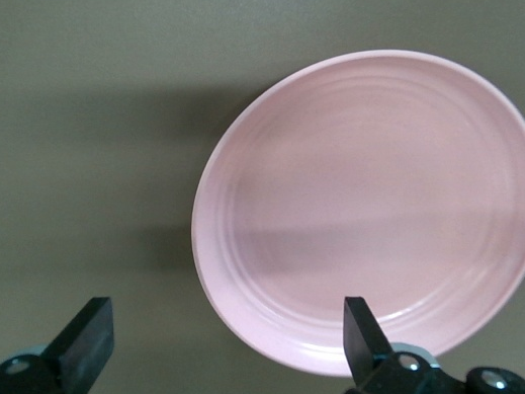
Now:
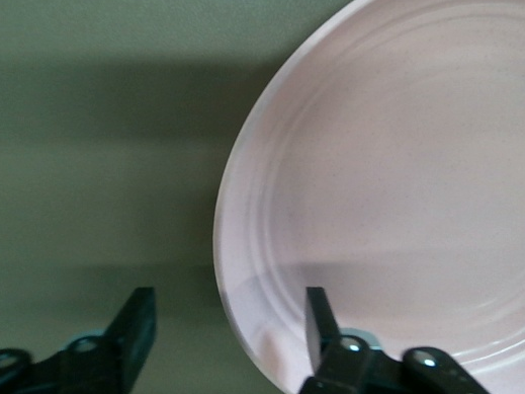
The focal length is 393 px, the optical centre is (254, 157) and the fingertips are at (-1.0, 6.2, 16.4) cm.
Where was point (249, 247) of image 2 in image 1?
[215, 223]
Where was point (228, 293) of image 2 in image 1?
[199, 257]
